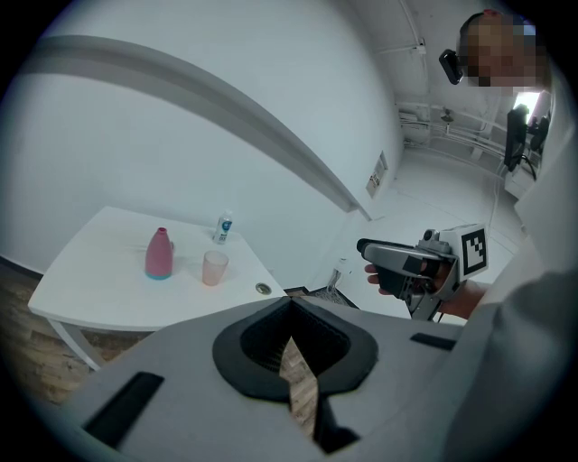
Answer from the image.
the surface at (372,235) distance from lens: 2.095 meters
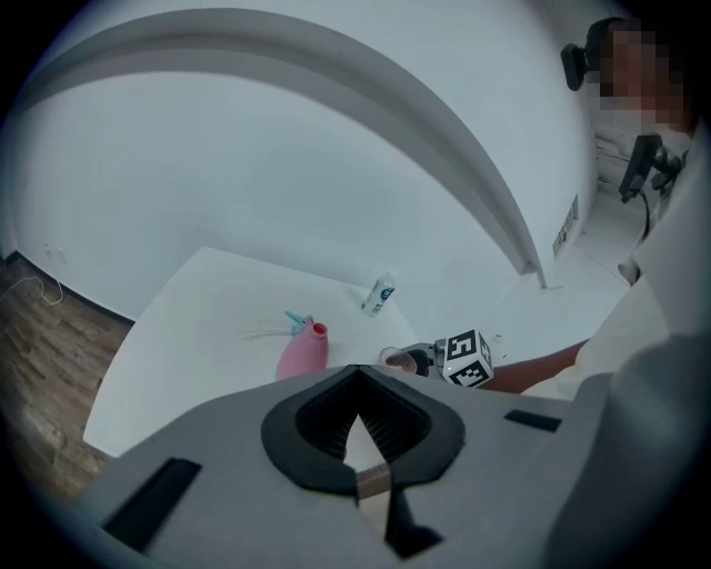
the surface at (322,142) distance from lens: 0.440 meters
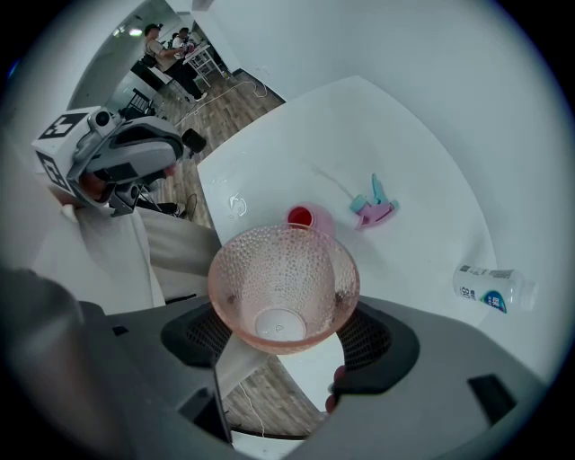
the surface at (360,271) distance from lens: 0.229 meters
